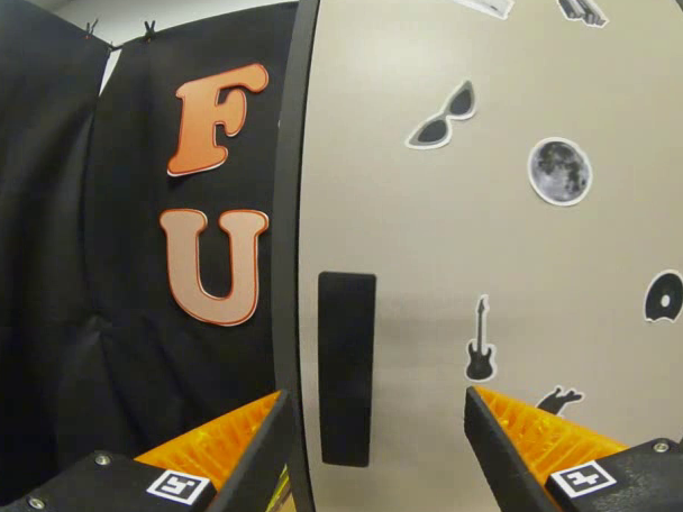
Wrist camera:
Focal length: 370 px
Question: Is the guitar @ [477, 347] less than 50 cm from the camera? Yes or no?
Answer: Yes.

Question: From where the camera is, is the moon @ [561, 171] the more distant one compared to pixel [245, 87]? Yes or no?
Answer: No.

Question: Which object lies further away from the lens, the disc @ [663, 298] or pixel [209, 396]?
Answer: Pixel [209, 396].

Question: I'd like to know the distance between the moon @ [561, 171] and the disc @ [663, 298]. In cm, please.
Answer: Approximately 13.2 cm.

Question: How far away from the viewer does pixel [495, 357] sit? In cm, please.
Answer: Approximately 21.0 cm.

